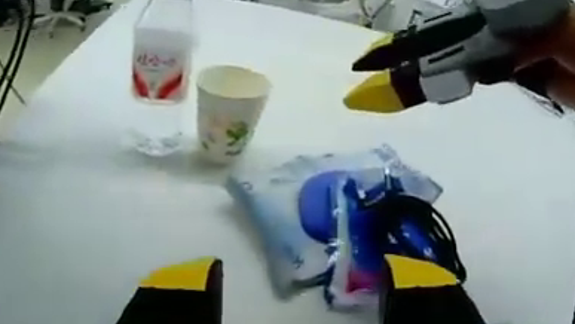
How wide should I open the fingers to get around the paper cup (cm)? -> Looks like 5.6 centimetres.
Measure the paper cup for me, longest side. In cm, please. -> About 9.5 centimetres, I think.
